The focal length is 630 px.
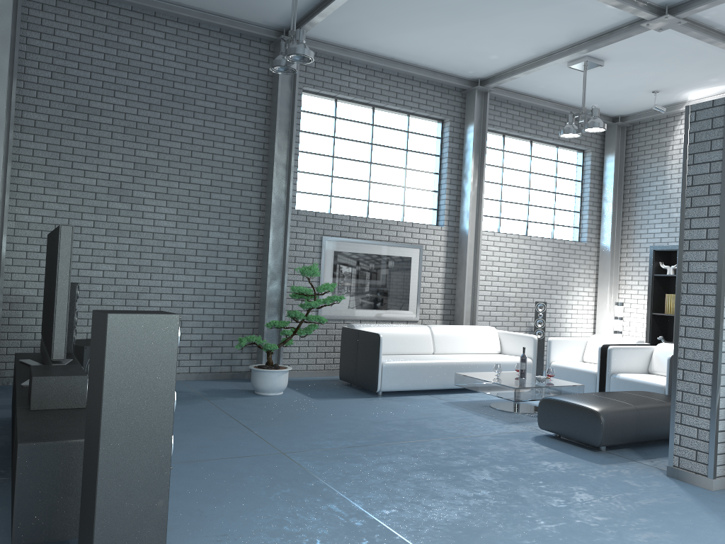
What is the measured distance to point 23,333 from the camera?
20.1 ft

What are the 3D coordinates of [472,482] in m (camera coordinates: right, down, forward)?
(0.67, 1.29, 3.84)

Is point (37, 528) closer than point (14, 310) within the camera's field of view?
Yes

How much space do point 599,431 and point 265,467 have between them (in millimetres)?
2494

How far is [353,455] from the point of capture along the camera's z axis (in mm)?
4304

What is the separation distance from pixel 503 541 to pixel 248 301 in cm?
480

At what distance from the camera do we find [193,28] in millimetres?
6897

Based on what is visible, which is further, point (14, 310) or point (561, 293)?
point (561, 293)

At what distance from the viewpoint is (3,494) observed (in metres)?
3.21

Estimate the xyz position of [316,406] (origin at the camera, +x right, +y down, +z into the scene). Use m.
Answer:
(-0.43, 1.26, 5.89)

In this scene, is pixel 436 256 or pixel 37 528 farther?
pixel 436 256

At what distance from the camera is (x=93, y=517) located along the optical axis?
1.99m

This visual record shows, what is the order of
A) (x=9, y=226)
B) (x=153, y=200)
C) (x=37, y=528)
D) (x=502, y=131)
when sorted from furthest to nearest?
1. (x=502, y=131)
2. (x=153, y=200)
3. (x=9, y=226)
4. (x=37, y=528)

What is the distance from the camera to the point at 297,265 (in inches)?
297

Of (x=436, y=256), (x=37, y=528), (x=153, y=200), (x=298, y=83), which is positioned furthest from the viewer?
(x=436, y=256)

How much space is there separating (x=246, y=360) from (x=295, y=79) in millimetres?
3276

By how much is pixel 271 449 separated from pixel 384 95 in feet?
17.1

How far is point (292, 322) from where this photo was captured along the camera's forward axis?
7.52m

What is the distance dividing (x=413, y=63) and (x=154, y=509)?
6.95m

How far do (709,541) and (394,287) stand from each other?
5.36 metres

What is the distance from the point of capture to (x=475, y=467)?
4.18m

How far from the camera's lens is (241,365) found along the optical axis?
284 inches

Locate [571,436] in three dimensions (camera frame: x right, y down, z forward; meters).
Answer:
(1.63, 1.29, 4.91)
